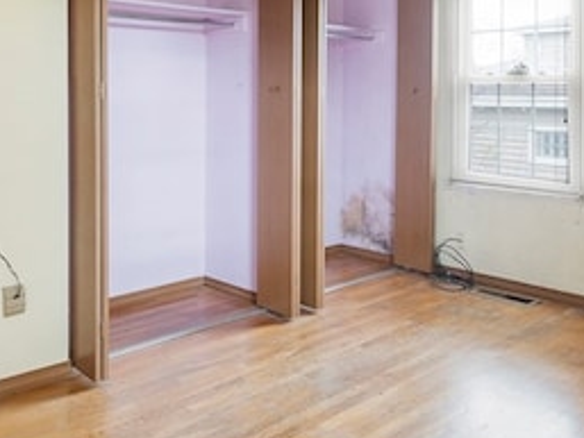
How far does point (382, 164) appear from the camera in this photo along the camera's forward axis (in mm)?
5015

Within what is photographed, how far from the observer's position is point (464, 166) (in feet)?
14.7

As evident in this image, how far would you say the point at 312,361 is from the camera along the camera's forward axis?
322 centimetres

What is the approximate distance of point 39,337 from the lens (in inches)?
117

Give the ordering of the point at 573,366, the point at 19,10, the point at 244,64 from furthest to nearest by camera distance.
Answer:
the point at 244,64
the point at 573,366
the point at 19,10

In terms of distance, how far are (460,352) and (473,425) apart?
2.39 ft

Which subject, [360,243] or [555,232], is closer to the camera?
[555,232]

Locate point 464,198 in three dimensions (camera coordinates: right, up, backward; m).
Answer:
(1.17, 0.16, -4.49)

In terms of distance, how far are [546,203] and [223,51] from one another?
2208 millimetres

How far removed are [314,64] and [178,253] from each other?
1525 mm

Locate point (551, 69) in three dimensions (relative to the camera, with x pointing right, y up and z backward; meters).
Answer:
(1.58, 0.92, -3.92)

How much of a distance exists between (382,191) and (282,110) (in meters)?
1.63

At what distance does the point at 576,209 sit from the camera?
394 centimetres

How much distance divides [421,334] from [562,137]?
149 cm

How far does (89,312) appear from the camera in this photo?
2.95m

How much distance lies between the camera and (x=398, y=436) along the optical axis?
8.31 feet

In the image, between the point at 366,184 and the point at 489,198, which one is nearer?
the point at 489,198

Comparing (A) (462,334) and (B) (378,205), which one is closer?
(A) (462,334)

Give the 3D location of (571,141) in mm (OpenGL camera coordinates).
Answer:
(1668, 472, -3893)

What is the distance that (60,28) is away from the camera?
2784mm

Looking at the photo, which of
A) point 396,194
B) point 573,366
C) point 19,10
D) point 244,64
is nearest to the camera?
point 19,10

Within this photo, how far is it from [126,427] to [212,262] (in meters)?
1.90

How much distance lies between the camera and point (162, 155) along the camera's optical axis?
416 centimetres
